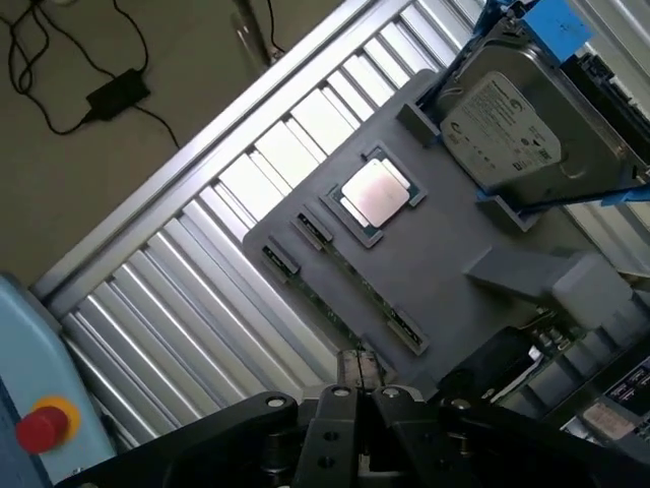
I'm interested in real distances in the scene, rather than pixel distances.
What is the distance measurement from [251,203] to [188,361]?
0.467 ft

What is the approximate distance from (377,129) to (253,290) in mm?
165

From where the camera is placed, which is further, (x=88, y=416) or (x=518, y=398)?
(x=518, y=398)

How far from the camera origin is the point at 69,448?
0.294m

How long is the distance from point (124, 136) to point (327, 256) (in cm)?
109.0

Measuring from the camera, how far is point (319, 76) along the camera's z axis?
32.4 centimetres

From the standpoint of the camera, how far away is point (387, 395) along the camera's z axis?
0.111m

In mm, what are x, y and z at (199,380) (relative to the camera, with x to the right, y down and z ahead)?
(-105, 111, 335)

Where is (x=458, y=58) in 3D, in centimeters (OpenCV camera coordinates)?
(7.5, -10.6, 22.0)

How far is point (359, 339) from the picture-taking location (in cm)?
32.1

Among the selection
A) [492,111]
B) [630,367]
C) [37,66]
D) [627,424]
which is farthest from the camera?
[37,66]

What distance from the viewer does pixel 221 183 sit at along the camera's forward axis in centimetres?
33.0

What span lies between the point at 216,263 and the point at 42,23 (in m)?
1.304

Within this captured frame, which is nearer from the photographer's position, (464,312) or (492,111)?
(492,111)

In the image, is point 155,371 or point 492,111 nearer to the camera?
point 492,111

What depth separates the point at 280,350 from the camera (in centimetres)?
33.3

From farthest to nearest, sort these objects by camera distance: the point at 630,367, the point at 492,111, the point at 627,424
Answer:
the point at 630,367 → the point at 627,424 → the point at 492,111

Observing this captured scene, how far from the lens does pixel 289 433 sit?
98mm

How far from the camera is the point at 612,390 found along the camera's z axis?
30.9 cm

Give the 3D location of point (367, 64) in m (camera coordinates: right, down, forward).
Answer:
(0.035, -0.151, 0.326)

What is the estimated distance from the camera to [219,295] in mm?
333

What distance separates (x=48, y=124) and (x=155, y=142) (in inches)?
12.99

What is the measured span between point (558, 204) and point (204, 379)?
0.296m
